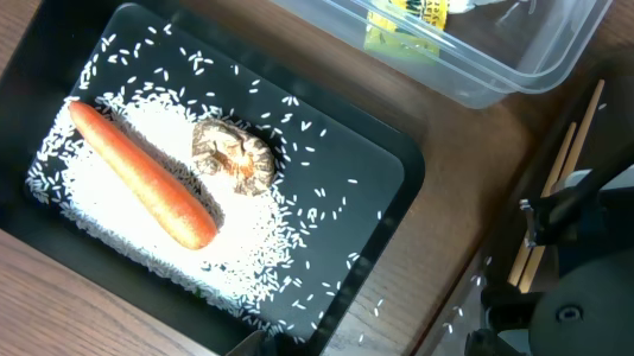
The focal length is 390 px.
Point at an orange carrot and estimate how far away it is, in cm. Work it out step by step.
Pixel: (175, 208)
Endpoints: (70, 105), (208, 242)
Size in pixels = √((208 - 70)² + (242 - 105)²) = 194 px
Real size ≈ 13.8 cm
Distance = focal length × real size / size in pixels = 390 × 13.8 / 194 = 27.7 cm
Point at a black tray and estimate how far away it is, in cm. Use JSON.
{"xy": [73, 21], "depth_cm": 26.7}
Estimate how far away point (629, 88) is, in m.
0.28
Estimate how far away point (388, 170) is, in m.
0.29
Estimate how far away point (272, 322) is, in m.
0.29
